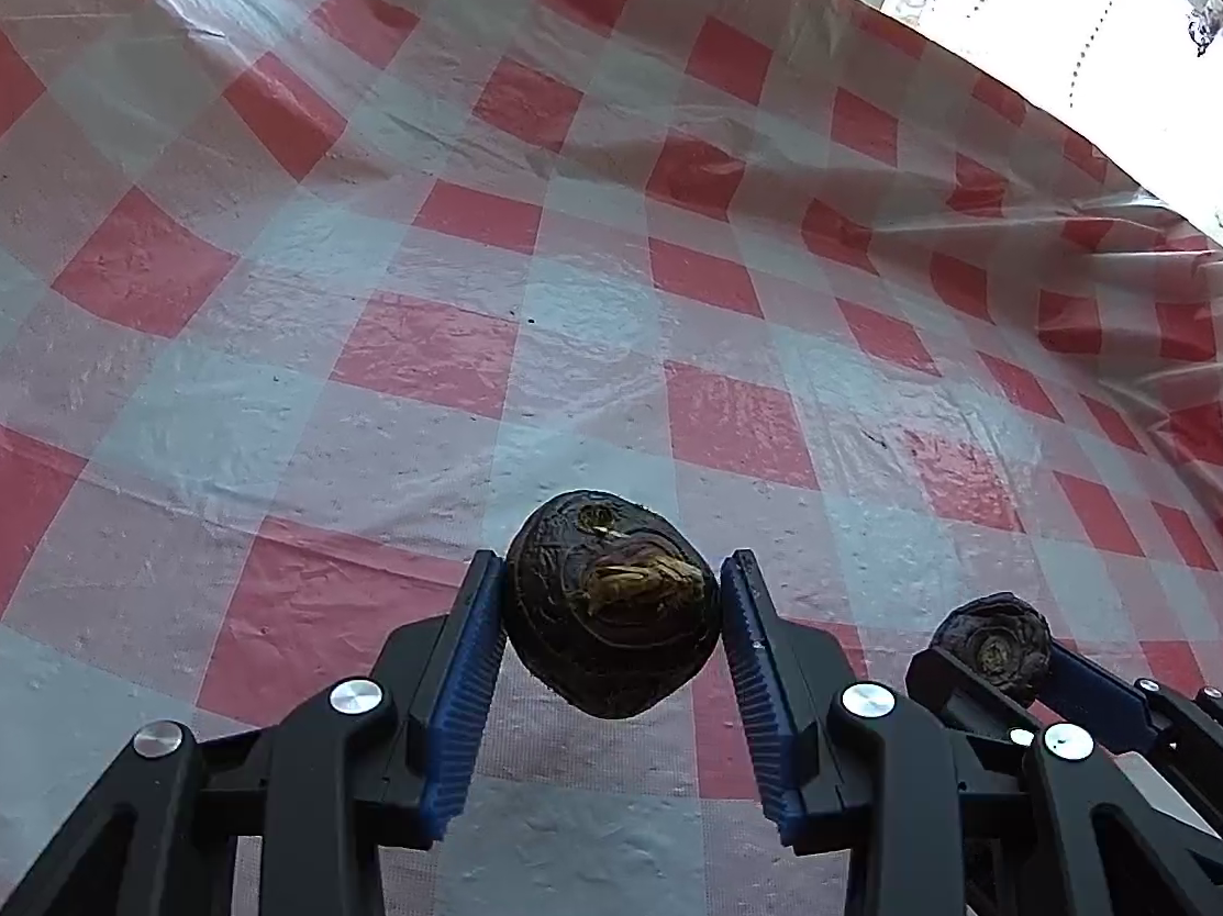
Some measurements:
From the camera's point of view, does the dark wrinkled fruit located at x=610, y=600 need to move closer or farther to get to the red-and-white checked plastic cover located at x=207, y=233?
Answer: Farther
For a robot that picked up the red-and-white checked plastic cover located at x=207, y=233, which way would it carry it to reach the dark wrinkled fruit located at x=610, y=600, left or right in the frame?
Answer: Right
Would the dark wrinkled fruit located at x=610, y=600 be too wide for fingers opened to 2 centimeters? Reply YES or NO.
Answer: YES
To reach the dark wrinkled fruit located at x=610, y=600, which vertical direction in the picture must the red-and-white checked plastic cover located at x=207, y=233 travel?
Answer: Down
